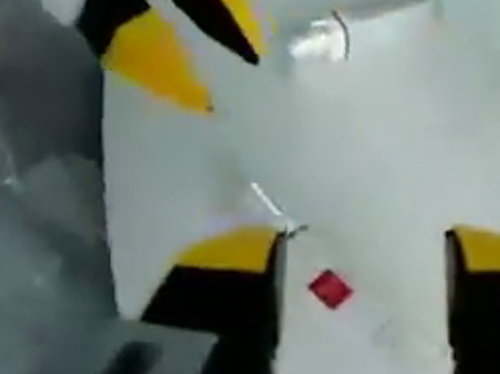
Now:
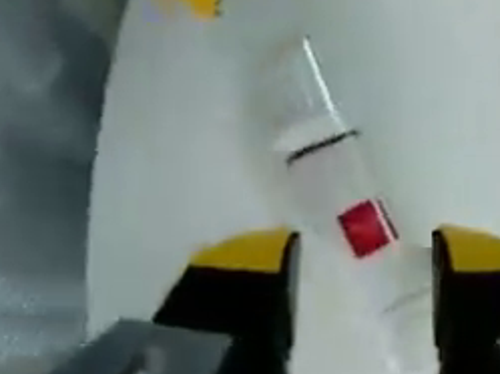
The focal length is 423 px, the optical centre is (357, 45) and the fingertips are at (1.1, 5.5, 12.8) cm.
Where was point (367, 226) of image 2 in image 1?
[332, 286]
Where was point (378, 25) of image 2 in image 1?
[299, 152]
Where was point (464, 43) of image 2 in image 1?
[370, 142]
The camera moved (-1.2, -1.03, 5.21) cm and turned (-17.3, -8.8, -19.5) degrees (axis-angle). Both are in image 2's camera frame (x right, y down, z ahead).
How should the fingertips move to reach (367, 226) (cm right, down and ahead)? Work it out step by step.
Match in image 1: (332, 286)
Lens distortion: too large to triangulate
Estimated depth: about 11.9 cm
Right of the camera: about 0.3 cm
Down from the camera: about 5.4 cm
From the fingertips = (right, down, depth) - fingertips = (0.3, 5.4, 11.9) - (1.1, 5.5, 12.8) = (-0.8, -0.1, -0.9) cm
Between the fingers? yes
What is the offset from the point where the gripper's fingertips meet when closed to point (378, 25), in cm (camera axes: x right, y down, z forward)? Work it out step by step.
Match in image 1: (299, 152)
Lens distortion: too large to triangulate
Estimated depth: about 19.3 cm
Right of the camera = (x - centre x) * depth / focal length = (378 - 357) * 19.3 / 423 = 1.0 cm
Down from the camera = (y - centre y) * depth / focal length = (25 - 45) * 19.3 / 423 = -0.9 cm
From the fingertips = (right, down, depth) - fingertips = (1.0, -0.9, 19.3) - (1.1, 5.5, 12.8) = (-0.1, -6.4, 6.5) cm
Between the fingers? no
